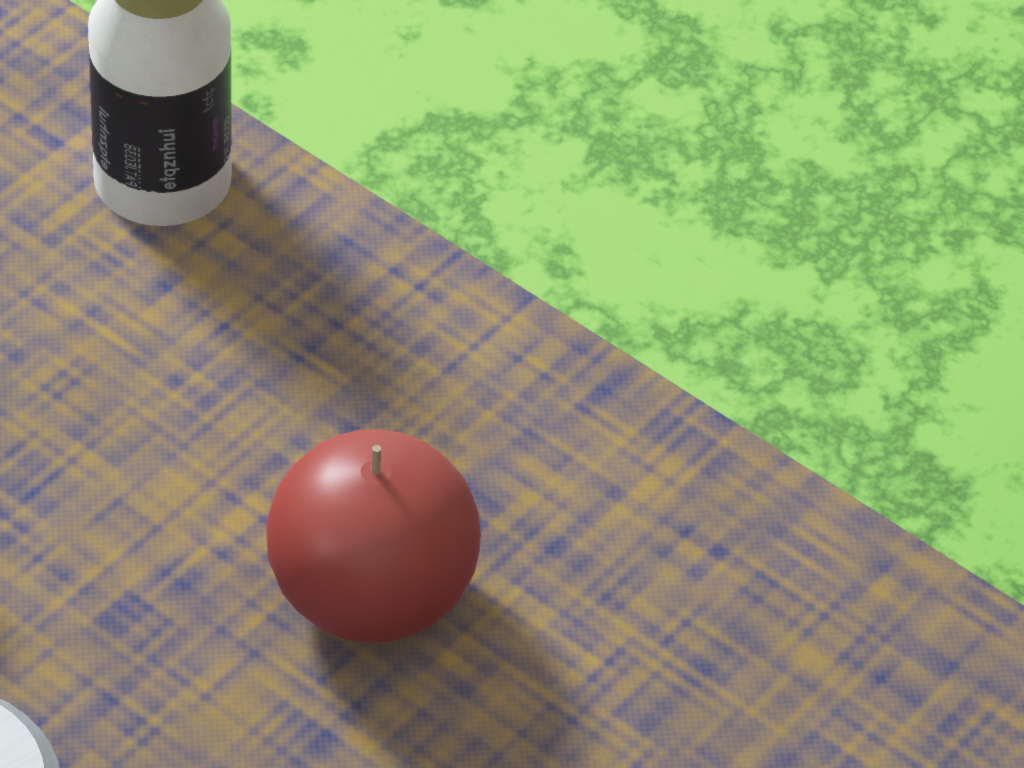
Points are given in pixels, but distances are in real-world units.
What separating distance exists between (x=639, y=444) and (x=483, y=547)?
63 mm

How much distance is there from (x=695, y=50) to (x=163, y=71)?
4.401 ft

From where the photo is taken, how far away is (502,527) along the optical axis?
49.44 inches

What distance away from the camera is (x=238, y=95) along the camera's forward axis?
2.555 m

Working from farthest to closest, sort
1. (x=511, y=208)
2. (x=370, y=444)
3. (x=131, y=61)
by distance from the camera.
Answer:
(x=511, y=208)
(x=131, y=61)
(x=370, y=444)

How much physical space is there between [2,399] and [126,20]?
12.0 cm

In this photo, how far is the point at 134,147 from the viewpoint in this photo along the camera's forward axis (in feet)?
4.285

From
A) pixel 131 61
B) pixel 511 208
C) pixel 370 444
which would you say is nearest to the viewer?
pixel 370 444

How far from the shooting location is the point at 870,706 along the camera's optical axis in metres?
1.218

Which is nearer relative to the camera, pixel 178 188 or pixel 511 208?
pixel 178 188

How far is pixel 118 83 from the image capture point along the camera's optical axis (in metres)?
1.289

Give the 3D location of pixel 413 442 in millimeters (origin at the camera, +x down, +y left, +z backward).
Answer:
(17, 28, -1208)

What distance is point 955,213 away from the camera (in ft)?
8.260

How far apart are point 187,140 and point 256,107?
1248mm

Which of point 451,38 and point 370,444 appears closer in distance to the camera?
point 370,444

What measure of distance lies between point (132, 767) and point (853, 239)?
1358mm

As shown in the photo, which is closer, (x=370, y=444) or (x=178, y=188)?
(x=370, y=444)

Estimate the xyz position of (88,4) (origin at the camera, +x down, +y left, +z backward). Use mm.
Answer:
(-233, 260, -2601)

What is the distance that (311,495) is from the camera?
1193 millimetres

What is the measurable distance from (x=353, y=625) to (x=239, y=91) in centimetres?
138.7

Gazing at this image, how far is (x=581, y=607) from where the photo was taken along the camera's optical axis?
48.70 inches

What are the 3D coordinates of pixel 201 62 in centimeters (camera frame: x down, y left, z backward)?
(-9.8, 9.4, -128.4)

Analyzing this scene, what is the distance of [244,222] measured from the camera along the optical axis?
1.333m
